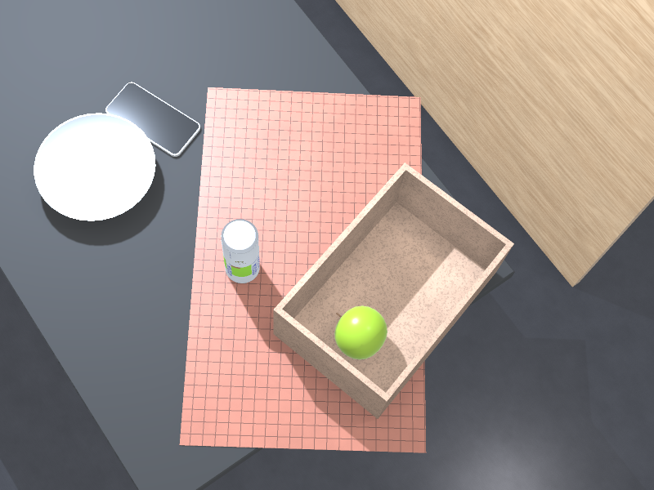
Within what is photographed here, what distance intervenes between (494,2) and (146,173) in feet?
2.463

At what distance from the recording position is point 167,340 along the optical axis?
1419mm

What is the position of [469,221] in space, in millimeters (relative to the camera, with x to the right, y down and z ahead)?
(209, -34, 1397)

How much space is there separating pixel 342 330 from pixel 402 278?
157 millimetres

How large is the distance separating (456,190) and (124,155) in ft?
3.094

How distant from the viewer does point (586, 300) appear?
2143 millimetres

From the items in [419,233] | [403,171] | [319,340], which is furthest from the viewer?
[419,233]

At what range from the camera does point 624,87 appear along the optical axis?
5.238 feet

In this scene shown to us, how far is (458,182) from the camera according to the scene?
2.235 meters

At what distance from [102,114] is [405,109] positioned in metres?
0.493

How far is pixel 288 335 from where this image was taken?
1.370 meters

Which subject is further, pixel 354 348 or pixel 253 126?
pixel 253 126

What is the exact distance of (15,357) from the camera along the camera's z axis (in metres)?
2.027

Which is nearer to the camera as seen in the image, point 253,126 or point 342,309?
point 342,309

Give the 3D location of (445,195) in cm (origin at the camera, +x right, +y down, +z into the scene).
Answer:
(17.4, -7.3, 139.7)

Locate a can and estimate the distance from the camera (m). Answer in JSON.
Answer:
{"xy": [240, 251], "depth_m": 1.335}

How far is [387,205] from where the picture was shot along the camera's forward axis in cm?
146.9

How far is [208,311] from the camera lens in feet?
4.717
